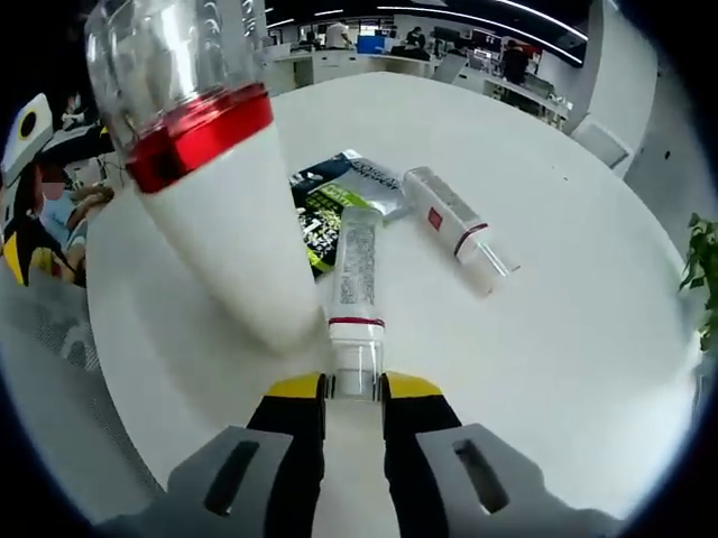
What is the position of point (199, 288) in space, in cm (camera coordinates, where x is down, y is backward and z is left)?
(1.5, -15.8, 12.3)

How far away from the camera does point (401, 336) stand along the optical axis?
13.8 cm

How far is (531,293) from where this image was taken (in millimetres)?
151

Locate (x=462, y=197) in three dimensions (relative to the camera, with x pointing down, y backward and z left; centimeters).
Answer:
(-7.3, -21.5, -10.9)

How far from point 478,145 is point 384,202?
23.6 centimetres

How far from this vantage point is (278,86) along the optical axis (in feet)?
8.390

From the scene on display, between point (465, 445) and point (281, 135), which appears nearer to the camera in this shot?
point (465, 445)

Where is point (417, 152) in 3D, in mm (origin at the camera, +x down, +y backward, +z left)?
(-148, -267, -79)

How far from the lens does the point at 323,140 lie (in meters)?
0.289

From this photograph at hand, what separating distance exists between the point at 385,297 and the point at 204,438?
153mm

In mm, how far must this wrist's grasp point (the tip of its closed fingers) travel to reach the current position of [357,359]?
20

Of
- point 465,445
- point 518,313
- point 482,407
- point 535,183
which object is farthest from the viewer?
point 535,183

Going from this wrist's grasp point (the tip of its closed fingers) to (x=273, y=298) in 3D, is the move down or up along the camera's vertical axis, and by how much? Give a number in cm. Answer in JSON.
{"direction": "up", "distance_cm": 4.4}

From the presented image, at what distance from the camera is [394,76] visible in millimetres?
677

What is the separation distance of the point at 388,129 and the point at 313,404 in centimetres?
35.9

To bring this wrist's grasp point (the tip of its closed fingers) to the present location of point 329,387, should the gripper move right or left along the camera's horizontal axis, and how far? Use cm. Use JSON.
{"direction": "left", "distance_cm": 2.4}

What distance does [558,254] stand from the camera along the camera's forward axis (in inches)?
6.83

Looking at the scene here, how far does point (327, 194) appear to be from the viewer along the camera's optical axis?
0.207 m

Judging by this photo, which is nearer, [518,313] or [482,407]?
[482,407]

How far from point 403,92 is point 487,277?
582mm

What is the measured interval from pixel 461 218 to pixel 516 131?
0.462 metres

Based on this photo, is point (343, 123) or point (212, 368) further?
point (343, 123)

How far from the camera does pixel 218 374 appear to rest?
0.398 ft

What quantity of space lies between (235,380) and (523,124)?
77.2 centimetres

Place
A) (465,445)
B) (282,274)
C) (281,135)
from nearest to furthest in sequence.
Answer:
(465,445) < (282,274) < (281,135)

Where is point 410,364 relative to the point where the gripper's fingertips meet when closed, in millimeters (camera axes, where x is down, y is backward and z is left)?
(0, 0, -21)

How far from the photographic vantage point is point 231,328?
0.460 ft
